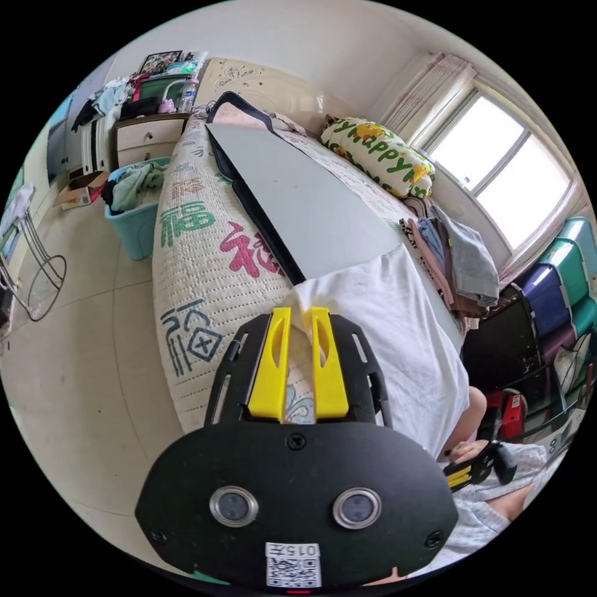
Estimate the true distance between pixel (285, 215) and pixel (199, 405). Give it in cm.

29.7 cm

Judging from the image, how far is pixel (420, 199) from pixel (359, 378)? Give it in cm.

163.4 cm

Length of the straight line joining pixel (365, 250) and pixel (321, 231)? Give it in cm.

10.5 cm

For this image, determine the depth of pixel (365, 250). Give it in cm.

33.5 cm

How do pixel (321, 231) and pixel (352, 163) compare, which is closer to the camera?

pixel (321, 231)

Which object lies further away from the lens, pixel (420, 199) or pixel (285, 215)?

pixel (420, 199)

Camera-to-pixel (199, 405) range? Give it in cm.

12.6 cm

please estimate depth for pixel (359, 378)
Give it in cm.

7.1 cm

